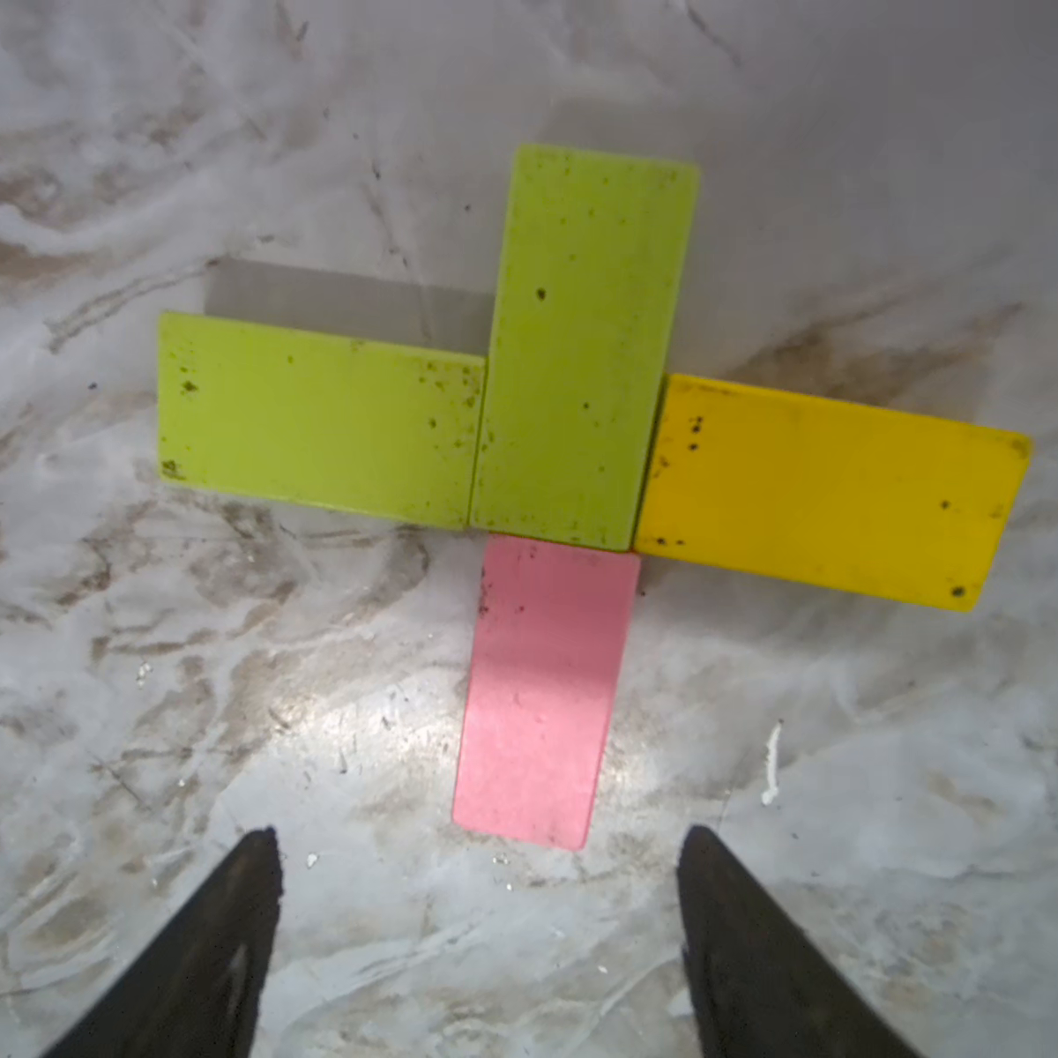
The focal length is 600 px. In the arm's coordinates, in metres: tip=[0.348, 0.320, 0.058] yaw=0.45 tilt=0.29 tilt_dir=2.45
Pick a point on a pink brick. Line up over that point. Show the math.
Pink brick: at (543, 689)
Where the gripper would land: (500, 767)
Offset right in the picture ≈ 0.009 m
Offset up in the picture ≈ 0.016 m
Picture right, in the arm's axes = (cos(yaw), sin(yaw)) = (cos(0.45), sin(0.45)) = (0.900, 0.435)
Picture up, in the arm's axes = (-sin(yaw), cos(yaw)) = (-0.435, 0.900)
Move = offset right * picture right + offset up * picture up = 0.009 * (0.900, 0.435) + 0.016 * (-0.435, 0.900) = (0.001, 0.018) m
New position = tip + move = (0.348, 0.320) + (0.001, 0.018) = (0.349, 0.338) m
Length of the move = sqrt(0.001^2 + 0.018^2) = 0.018 m
Lined up to begin with (within 0.02 m)? 0.018 < 0.02, so yes
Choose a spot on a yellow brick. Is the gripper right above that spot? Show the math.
Yellow brick: at (830, 491)
Where the gripper would land: (500, 767)
Offset right in the picture ≈ 0.057 m
Offset up in the picture ≈ 0.054 m
Picture right, in the arm's axes = (cos(yaw), sin(yaw)) = (cos(0.45), sin(0.45)) = (0.900, 0.435)
Picture up, in the arm's axes = (-sin(yaw), cos(yaw)) = (-0.435, 0.900)
Move = offset right * picture right + offset up * picture up = 0.057 * (0.900, 0.435) + 0.054 * (-0.435, 0.900) = (0.028, 0.073) m
New position = tip + move = (0.348, 0.320) + (0.028, 0.073) = (0.376, 0.393) m
Length of the move = sqrt(0.028^2 + 0.073^2) = 0.078 m
Lined up (within 0.02 m)? 0.078 >= 0.02, so no
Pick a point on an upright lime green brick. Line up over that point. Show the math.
Upright lime green brick: at (587, 350)
Where the gripper would land: (500, 767)
Offset right in the picture ≈ 0.014 m
Offset up in the picture ≈ 0.075 m
Picture right, in the arm's axes = (cos(yaw), sin(yaw)) = (cos(0.45), sin(0.45)) = (0.900, 0.435)
Picture up, in the arm's axes = (-sin(yaw), cos(yaw)) = (-0.435, 0.900)
Move = offset right * picture right + offset up * picture up = 0.014 * (0.900, 0.435) + 0.075 * (-0.435, 0.900) = (-0.020, 0.074) m
New position = tip + move = (0.348, 0.320) + (-0.020, 0.074) = (0.328, 0.394) m
Length of the move = sqrt((-0.020)^2 + 0.074^2) = 0.077 m
Lined up to begin with (within 0.02 m)? 0.077 >= 0.02, so no
